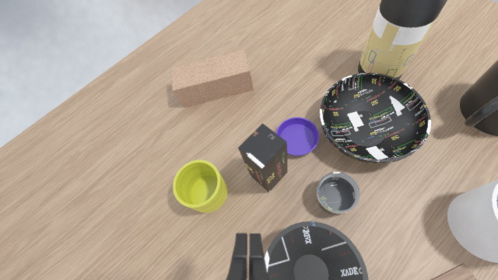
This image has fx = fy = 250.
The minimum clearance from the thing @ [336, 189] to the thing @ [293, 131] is 39 mm.
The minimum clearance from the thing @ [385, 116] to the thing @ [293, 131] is 10 mm.
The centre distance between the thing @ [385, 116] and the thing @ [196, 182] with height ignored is 224 mm.
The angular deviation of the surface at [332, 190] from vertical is 90°.
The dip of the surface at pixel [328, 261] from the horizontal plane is 54°.
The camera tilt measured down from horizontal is 63°.
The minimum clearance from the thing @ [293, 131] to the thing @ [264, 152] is 15 mm.
